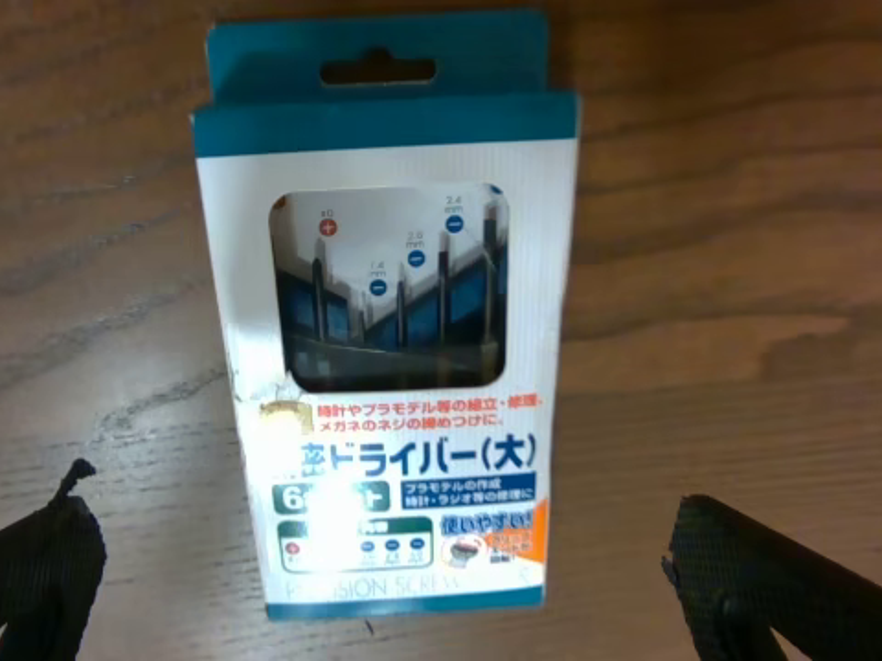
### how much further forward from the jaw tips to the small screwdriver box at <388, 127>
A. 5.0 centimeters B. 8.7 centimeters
A

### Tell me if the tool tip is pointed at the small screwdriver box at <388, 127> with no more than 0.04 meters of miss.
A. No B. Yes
A

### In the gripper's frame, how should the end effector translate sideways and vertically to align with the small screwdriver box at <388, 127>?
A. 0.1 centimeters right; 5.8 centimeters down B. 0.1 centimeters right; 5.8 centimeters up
B

